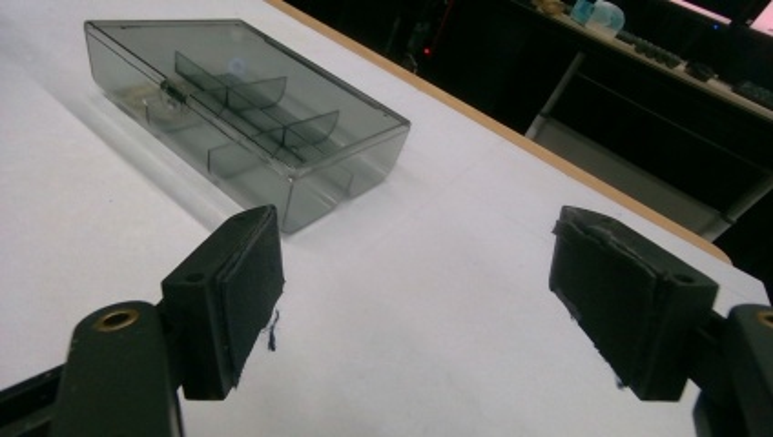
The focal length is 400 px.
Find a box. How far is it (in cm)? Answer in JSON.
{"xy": [290, 141], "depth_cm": 27.2}
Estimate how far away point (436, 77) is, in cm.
200.1
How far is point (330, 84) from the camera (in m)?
0.31
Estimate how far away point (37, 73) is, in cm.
26.8
